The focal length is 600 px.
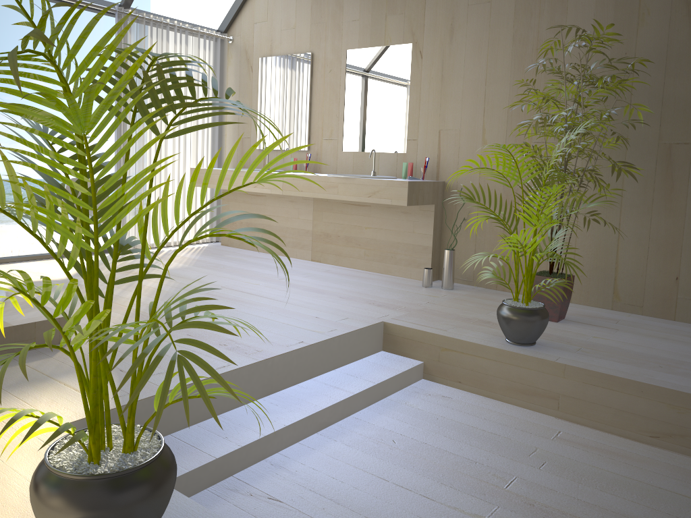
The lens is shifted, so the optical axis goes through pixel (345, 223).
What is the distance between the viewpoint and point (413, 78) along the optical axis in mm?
4724

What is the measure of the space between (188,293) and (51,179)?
0.41 m

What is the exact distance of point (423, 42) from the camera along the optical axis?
4.65 meters

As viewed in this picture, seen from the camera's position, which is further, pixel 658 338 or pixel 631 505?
pixel 658 338

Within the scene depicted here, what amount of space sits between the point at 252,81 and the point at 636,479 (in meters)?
4.73

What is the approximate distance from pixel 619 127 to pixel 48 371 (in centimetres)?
349

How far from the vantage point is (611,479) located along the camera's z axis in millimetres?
2256

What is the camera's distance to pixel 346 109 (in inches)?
203

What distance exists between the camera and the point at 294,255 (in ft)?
17.8

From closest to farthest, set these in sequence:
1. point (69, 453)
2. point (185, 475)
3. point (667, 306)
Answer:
point (69, 453) → point (185, 475) → point (667, 306)

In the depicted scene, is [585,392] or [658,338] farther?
[658,338]

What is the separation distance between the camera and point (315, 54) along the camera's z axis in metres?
5.33

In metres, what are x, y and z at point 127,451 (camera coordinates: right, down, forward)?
(-0.47, 0.49, 1.29)

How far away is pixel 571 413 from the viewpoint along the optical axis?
9.04ft

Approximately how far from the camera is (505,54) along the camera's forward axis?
4.26 m

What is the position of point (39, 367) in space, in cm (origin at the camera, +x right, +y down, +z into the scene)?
(-124, 59, 243)

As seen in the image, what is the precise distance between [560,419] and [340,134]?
3125 mm

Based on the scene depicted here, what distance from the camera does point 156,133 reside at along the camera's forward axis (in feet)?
4.29

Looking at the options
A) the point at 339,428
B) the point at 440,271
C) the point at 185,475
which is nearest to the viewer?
the point at 185,475

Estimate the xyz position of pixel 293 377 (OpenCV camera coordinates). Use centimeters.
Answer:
(-24, 72, 280)

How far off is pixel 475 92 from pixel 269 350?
8.57 feet

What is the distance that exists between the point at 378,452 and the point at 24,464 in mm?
1278

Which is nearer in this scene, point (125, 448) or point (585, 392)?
point (125, 448)
